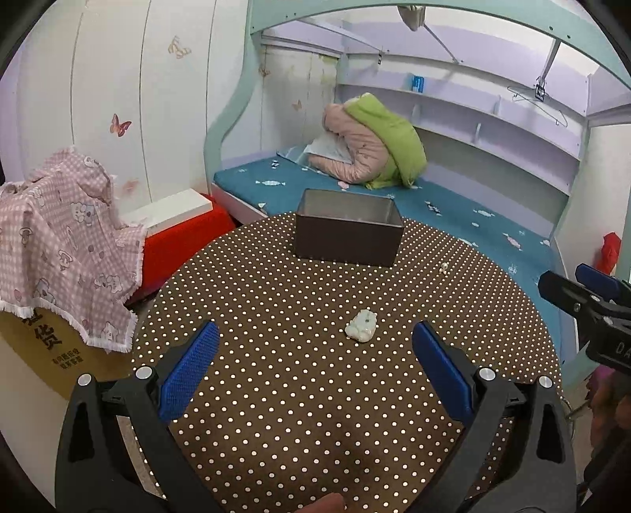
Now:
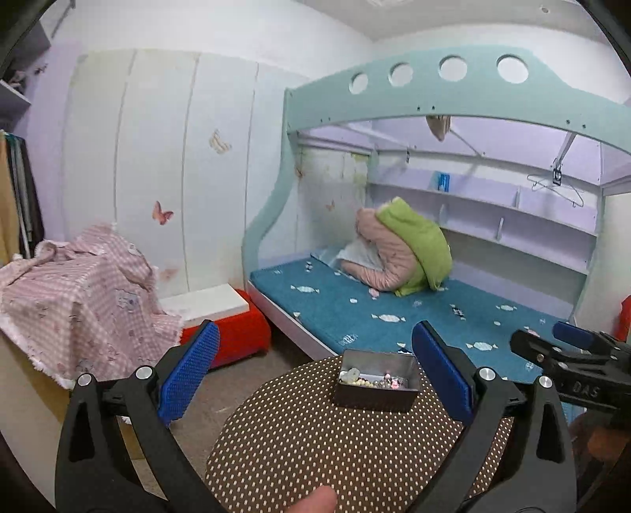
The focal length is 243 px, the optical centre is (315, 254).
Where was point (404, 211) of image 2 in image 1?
[374, 105]
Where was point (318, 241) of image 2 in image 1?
[285, 140]
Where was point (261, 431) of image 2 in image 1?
[203, 290]
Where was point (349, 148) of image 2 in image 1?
[317, 50]
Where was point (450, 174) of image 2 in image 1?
[425, 77]
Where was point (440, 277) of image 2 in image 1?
[413, 173]
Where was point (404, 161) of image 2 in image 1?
[375, 64]
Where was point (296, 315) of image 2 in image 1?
[261, 205]
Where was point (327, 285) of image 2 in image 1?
[294, 179]
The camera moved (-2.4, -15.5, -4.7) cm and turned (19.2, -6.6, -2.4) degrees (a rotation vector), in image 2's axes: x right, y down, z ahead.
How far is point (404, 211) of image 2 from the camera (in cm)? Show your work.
Match in image 1: (374, 105)
Lens distortion: too large to triangulate
Depth ~ 144.3 cm
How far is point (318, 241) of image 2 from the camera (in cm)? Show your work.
Match in image 1: (285, 140)
Lens distortion: too large to triangulate
Depth ~ 188.9 cm
